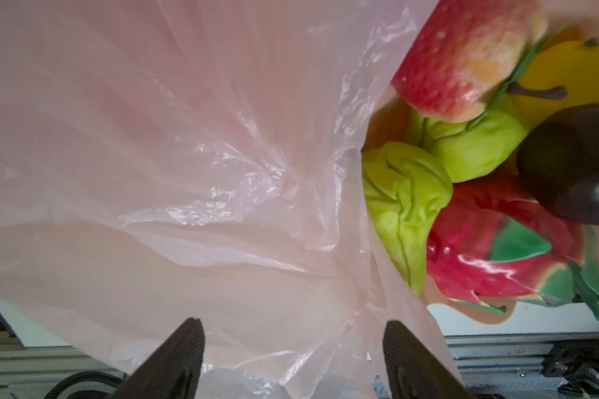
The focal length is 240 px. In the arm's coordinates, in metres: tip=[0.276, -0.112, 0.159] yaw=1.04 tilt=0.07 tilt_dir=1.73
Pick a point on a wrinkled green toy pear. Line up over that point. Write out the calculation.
Wrinkled green toy pear: at (408, 185)
Going straight down, the gripper lands at: (281, 182)
Offset right in the image ≈ 0.069 m
Offset up in the image ≈ 0.036 m
Image right, in the arm's axes = (cos(yaw), sin(yaw)) = (cos(1.04), sin(1.04)) = (0.506, 0.862)
Image up, in the arm's axes = (-sin(yaw), cos(yaw)) = (-0.862, 0.506)
Move = offset right · image right + offset up · image up = 0.069 · (0.506, 0.862) + 0.036 · (-0.862, 0.506) = (0.004, 0.078) m
Target = tip + move = (0.276, -0.112) + (0.004, 0.078) = (0.280, -0.034) m
Length of the move = √(0.004² + 0.078²) = 0.078 m
Lined up to begin with (within 0.02 m)? 0.078 ≥ 0.02, so no
